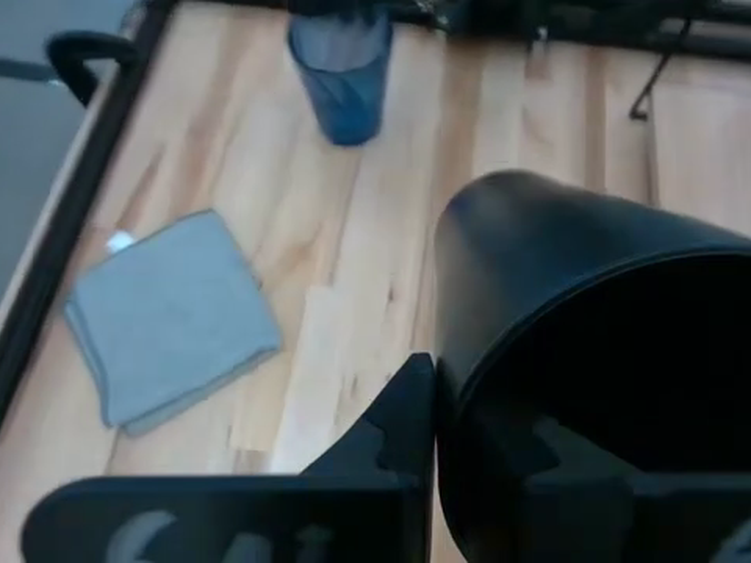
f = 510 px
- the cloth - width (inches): 6
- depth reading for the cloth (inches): 17
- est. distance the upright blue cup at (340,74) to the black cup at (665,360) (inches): 14
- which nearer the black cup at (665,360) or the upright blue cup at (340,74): black cup
